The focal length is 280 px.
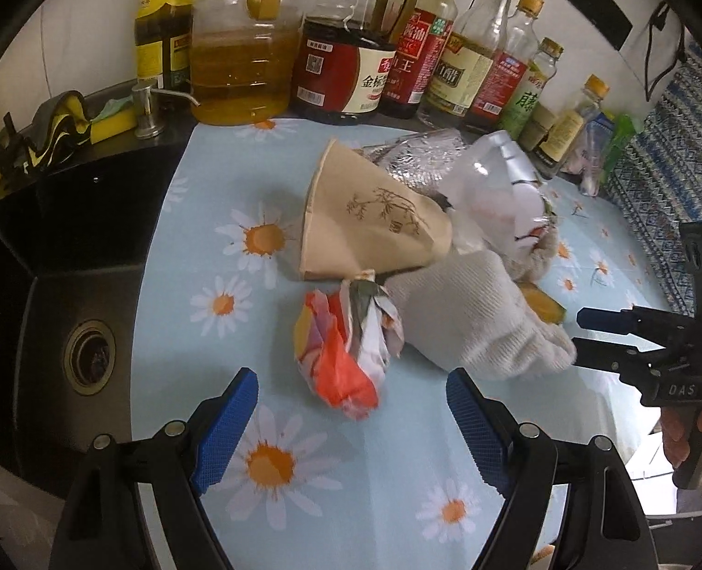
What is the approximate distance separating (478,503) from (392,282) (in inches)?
5.60

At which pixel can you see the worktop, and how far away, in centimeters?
(399, 497), 11.6 centimeters

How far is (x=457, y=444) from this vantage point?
13.7 centimetres

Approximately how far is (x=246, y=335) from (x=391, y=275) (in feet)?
0.287

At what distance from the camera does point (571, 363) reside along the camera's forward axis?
0.117m

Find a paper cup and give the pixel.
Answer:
[372,220]

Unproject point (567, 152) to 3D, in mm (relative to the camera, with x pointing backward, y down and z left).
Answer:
(-302, -205, -323)

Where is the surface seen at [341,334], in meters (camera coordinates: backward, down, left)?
(-0.115, 0.020, 0.004)

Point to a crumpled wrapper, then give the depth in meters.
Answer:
(339, 354), 0.111 meters

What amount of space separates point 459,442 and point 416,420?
31mm

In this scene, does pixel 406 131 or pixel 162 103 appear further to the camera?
pixel 406 131

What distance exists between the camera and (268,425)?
12.4 cm

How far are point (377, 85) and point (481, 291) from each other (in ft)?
0.814

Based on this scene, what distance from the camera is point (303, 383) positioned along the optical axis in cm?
13.9

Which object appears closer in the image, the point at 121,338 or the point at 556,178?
the point at 121,338

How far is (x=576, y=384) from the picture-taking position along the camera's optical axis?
0.174m

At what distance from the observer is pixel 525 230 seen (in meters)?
0.141

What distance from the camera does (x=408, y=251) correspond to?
151 millimetres

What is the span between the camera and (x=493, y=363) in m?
0.122

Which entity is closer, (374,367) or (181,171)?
(374,367)
